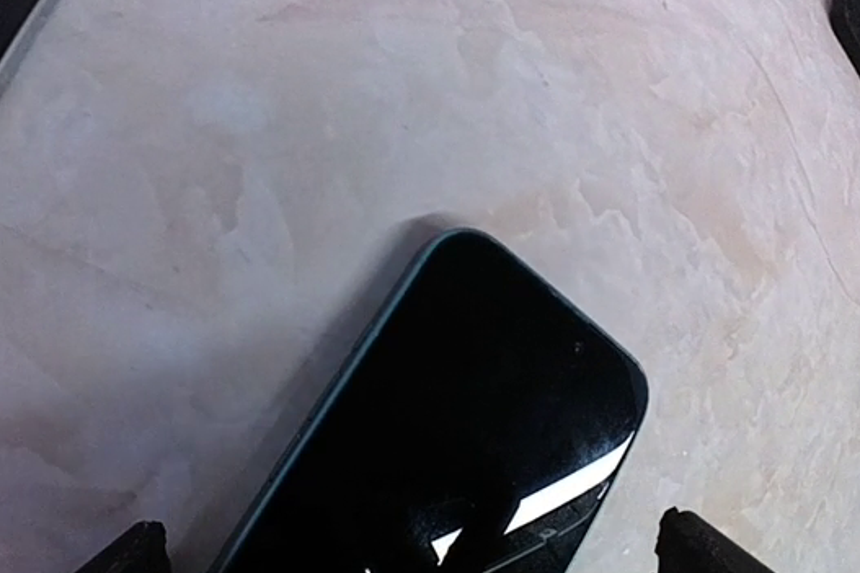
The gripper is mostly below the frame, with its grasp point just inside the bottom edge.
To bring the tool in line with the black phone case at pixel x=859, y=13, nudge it right.
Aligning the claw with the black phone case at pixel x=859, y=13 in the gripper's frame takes 30.8 centimeters to the right and 12.2 centimeters up.
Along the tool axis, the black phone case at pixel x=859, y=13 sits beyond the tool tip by 26.4 centimeters.
